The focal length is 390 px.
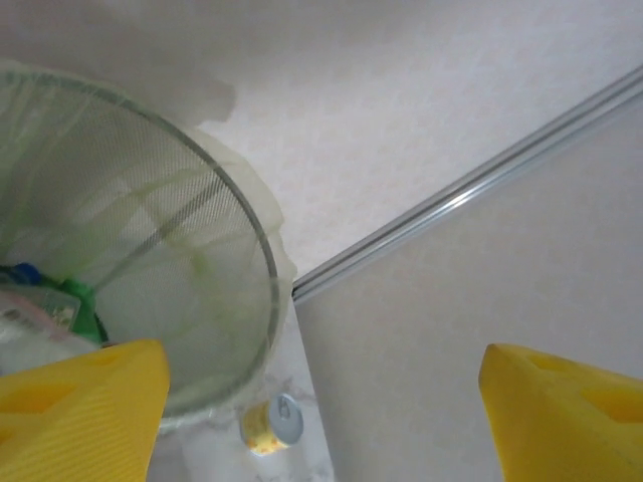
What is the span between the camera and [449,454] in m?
0.65

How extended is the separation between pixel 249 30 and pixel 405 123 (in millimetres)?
255

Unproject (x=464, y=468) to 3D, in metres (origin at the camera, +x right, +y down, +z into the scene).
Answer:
(0.234, 0.371, 0.630)

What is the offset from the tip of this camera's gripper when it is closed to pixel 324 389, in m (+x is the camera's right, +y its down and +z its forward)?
(0.007, 0.282, 0.721)

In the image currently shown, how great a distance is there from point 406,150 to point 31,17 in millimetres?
468

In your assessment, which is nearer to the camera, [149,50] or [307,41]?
[149,50]

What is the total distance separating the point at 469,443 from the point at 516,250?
328 mm

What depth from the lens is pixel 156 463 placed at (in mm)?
473

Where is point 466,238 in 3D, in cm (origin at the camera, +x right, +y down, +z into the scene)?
(27.1, -0.1, 72.5)

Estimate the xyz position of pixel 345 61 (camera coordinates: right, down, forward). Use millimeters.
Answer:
(28, -198, 437)

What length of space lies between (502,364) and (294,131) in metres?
0.46

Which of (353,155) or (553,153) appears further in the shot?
(553,153)

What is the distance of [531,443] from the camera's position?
7.3cm

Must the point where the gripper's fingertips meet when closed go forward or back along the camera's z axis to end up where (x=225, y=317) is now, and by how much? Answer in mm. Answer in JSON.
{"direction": "forward", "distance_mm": 257}

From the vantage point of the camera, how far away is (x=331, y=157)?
57.2cm

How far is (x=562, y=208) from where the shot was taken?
0.64 metres

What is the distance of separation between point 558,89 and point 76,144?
62.7cm

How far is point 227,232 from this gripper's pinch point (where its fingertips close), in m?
0.32

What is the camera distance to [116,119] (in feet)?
1.10

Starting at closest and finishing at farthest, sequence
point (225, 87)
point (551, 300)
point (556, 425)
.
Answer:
point (556, 425), point (225, 87), point (551, 300)

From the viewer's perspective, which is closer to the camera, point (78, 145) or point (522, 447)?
point (522, 447)

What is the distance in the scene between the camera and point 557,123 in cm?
64.0

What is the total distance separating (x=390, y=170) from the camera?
2.092 ft

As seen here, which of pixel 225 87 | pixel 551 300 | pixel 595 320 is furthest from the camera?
pixel 551 300

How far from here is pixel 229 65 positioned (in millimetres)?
407

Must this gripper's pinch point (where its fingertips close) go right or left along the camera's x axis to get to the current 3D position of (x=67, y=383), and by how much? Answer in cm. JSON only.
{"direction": "left", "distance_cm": 4.7}

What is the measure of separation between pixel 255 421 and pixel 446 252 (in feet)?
1.46
